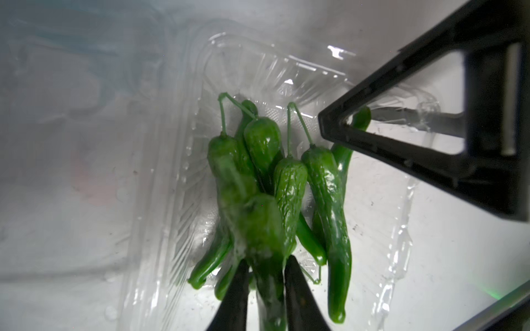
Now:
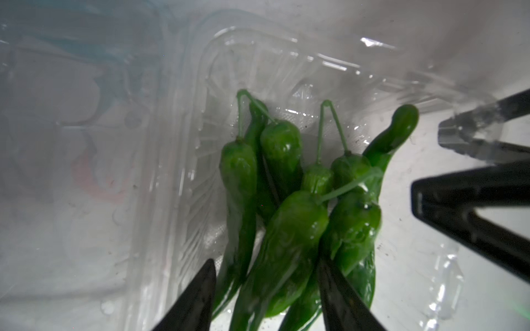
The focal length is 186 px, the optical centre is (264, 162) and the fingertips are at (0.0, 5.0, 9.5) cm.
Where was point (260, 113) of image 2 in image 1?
[243, 110]
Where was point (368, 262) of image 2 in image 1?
[343, 235]
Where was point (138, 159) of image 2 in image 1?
[139, 147]
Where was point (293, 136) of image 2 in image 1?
[272, 130]
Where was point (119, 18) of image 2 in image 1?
[123, 20]
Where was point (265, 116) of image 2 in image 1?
[246, 113]
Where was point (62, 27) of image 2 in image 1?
[68, 26]
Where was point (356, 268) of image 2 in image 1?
[335, 241]
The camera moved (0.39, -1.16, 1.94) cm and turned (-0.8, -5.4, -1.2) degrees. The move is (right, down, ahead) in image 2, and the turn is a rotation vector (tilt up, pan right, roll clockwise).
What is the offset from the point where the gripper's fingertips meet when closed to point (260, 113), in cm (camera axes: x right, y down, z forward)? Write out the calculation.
Same point in image 1: (243, 110)
Lens distortion: small, but non-square pixels can throw off triangulation
Depth by eye ~ 10.5 cm
Right of the camera ~ -0.2 cm
Down from the camera ~ -2.6 cm
From the fingertips = (right, down, depth) - fingertips = (-0.2, -2.6, 10.5) - (0.0, 5.0, 9.5) = (-0.2, -7.6, 1.0) cm
Would the fingertips close on that exact spot? no
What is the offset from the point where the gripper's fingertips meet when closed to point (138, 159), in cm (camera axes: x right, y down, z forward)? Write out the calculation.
Same point in image 1: (139, 147)
Lens distortion: small
With the camera's turn undone = (139, 147) rotated by (0.8, 5.4, 1.2) degrees = (163, 143)
Parallax in x = 163 - 138 = 25 px
Pixels from centre = 163 - 264 = -101 px
Depth = (focal length * move right - pixels from centre * move ahead) / parallax = (186 * 0.39 - (-101) * 1.94) / 25 = (72.54 - (-195.94)) / 25 = 268.48 / 25 = 10.7 cm
Right of the camera = (x - centre x) * depth / focal length = (138 - 264) * 10.7 / 186 = -7.2 cm
Down from the camera = (y - centre y) * depth / focal length = (159 - 162) * 10.7 / 186 = -0.2 cm
From the fingertips = (right, down, depth) - fingertips = (-7.2, -0.2, 10.7) - (0.0, 5.0, 9.5) = (-7.2, -5.2, 1.2) cm
Would the fingertips close on that exact spot? no
